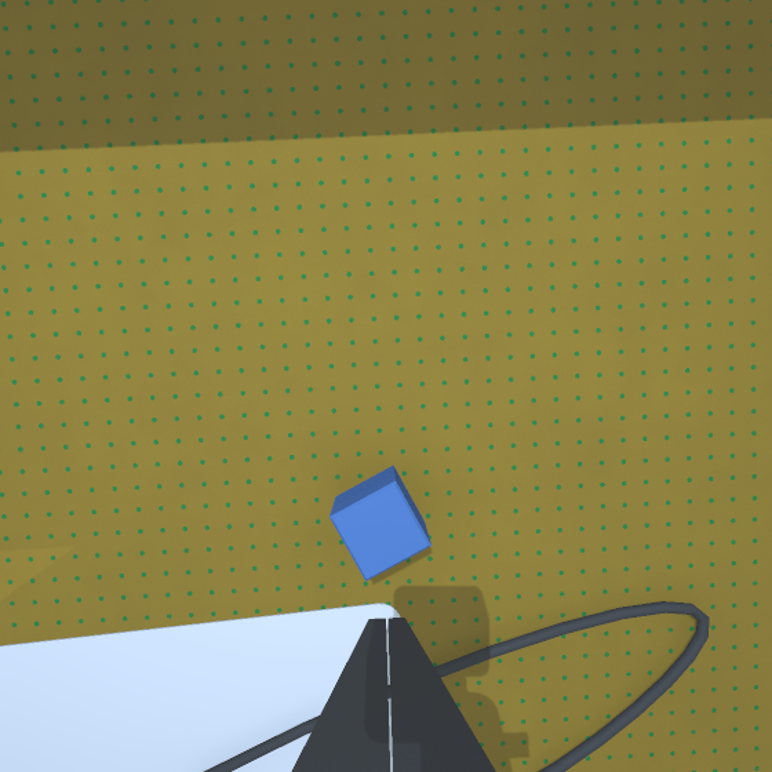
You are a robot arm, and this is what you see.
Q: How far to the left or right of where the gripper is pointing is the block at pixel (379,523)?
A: left: 0.2cm
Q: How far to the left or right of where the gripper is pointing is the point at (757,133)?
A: right: 17.7cm
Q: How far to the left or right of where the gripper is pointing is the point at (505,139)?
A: right: 5.7cm
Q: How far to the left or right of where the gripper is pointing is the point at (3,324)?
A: left: 18.0cm
